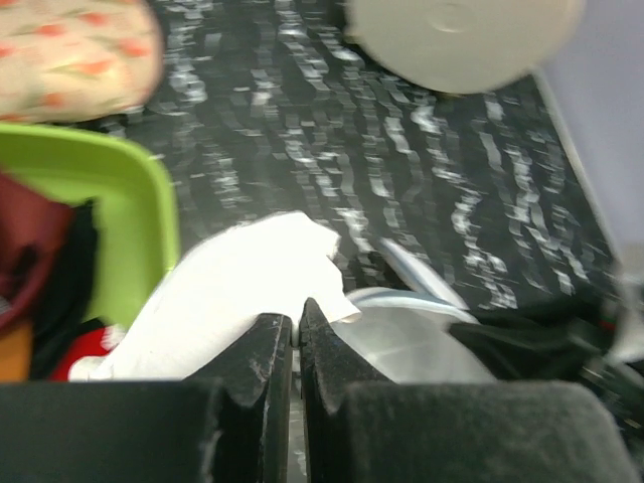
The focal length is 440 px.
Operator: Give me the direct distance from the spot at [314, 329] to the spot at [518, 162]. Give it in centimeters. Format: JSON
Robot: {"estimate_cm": 63.3}
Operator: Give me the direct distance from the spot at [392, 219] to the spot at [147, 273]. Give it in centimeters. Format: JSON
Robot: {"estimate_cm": 30.1}
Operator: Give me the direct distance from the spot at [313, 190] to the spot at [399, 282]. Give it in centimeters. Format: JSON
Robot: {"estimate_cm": 15.5}
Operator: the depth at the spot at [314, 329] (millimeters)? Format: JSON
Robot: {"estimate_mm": 103}
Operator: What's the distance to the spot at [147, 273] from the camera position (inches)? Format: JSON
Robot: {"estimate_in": 17.1}
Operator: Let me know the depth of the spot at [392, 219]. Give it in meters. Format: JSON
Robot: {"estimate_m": 0.559}
